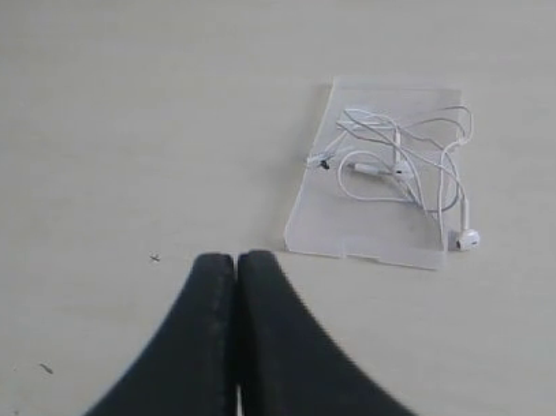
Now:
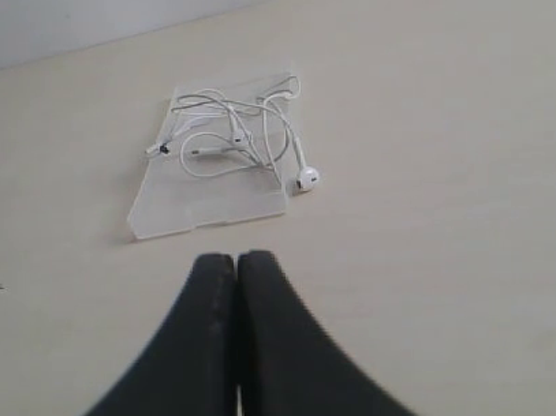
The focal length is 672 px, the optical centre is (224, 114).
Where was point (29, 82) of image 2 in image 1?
[182, 18]
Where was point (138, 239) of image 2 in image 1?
[289, 250]
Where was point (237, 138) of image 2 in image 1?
[398, 169]
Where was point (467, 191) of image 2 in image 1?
out of view
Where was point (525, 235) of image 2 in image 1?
out of view
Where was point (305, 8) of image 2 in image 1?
[483, 8]
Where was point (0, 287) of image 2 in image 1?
[157, 259]
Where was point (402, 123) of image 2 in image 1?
out of view
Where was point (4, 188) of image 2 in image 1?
[159, 145]
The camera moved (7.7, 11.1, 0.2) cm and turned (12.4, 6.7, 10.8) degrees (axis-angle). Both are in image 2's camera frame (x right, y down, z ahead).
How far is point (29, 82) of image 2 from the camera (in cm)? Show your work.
Same point in image 1: (182, 18)
Lens distortion: small
With the camera's turn undone = (182, 18) rotated by (-12.4, -6.7, -10.8) degrees = (99, 180)
Parallax in y = 180 - 82 = 98 px
Pixels from centre = 180 - 114 = 66 px
Depth = (focal length × move down - pixels from centre × move ahead) / parallax = (672 × 11.1 - 66 × 0.2) / 98 = (7459.2 - 13.2) / 98 = 7446 / 98 = 76.0 cm
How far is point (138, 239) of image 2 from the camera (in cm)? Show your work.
Same point in image 1: (289, 250)
Lens distortion: small
With the camera's turn undone = (289, 250) rotated by (-12.4, -6.7, -10.8) degrees = (252, 400)
Parallax in y = 400 - 239 = 161 px
Pixels from centre = 400 - 114 = 286 px
Depth = (focal length × move down - pixels from centre × move ahead) / parallax = (672 × 11.1 - 286 × 0.2) / 161 = (7459.2 - 57.2) / 161 = 7402 / 161 = 46.0 cm
